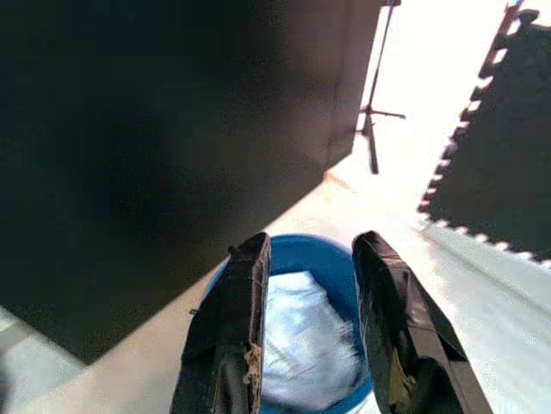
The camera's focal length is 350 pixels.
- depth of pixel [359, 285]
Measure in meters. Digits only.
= 0.098
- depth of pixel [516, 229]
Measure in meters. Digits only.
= 0.816
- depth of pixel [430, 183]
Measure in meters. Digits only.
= 0.873
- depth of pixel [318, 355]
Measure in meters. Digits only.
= 0.567
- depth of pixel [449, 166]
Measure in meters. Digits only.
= 0.805
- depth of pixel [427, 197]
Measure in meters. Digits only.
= 0.908
